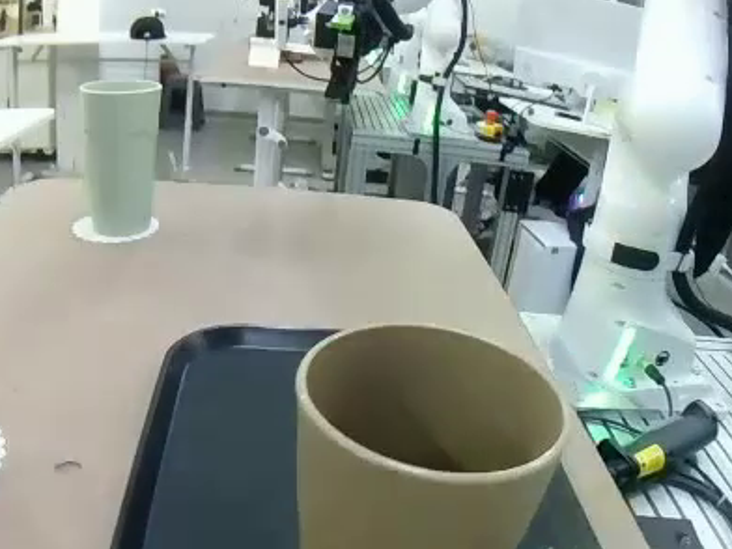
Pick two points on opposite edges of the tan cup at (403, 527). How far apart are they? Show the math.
Real size ≈ 7.4 cm
Endpoints: (301, 527), (527, 527)
Size in pixels = 527 − 301 = 226 px
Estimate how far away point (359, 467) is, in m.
0.185
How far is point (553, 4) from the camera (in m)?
2.084
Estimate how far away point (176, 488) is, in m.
0.372
